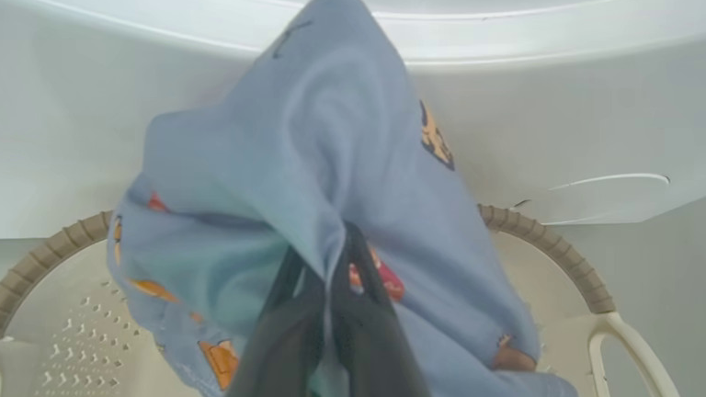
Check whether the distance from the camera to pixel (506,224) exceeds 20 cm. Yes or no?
yes
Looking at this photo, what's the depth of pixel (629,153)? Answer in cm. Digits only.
25.6
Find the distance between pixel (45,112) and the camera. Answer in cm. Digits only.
16.0
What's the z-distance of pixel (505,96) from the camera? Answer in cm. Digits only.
18.5
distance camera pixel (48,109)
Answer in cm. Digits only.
15.9
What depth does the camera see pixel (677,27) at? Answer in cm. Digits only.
15.6
